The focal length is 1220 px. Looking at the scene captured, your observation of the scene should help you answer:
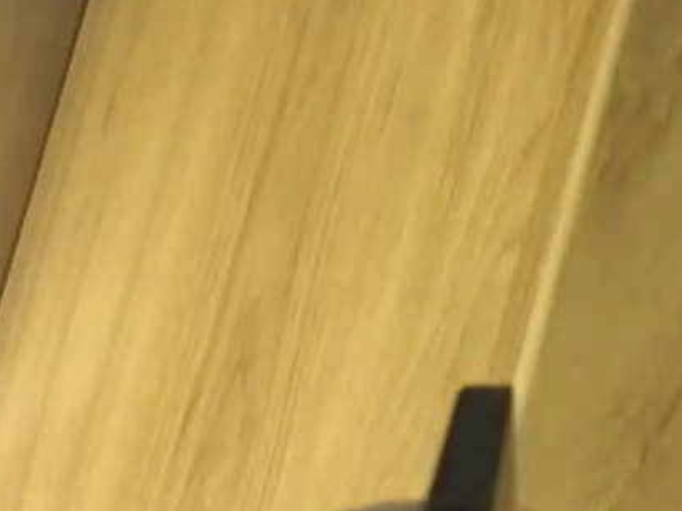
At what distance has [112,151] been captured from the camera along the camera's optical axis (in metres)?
0.628

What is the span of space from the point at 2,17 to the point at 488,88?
306 mm

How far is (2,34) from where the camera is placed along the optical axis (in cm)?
65.9

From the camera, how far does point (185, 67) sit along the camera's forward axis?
59.7cm

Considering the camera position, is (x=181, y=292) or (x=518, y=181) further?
(x=181, y=292)

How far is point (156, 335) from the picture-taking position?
1.871ft

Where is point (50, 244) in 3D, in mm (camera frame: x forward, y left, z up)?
(652, 140, 5)

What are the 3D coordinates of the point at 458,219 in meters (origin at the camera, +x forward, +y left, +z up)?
(0.448, -0.043, 0.013)

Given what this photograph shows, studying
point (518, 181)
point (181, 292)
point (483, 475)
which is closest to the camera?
point (483, 475)

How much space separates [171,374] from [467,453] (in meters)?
0.430

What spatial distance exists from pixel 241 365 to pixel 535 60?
18.1 centimetres

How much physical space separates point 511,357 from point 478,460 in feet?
0.939

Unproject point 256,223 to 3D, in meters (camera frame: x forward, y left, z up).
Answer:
(0.534, 0.034, 0.014)

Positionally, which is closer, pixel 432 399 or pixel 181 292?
pixel 432 399

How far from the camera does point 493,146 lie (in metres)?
0.443

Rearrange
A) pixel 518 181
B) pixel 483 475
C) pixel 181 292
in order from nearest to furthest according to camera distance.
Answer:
pixel 483 475 → pixel 518 181 → pixel 181 292

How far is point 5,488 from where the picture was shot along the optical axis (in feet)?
2.093

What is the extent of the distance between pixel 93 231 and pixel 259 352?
0.148 metres

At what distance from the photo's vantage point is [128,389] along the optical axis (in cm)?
57.9

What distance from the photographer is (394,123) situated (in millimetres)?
485

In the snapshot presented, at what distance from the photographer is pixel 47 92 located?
68.1 cm

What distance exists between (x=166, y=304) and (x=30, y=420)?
111 millimetres
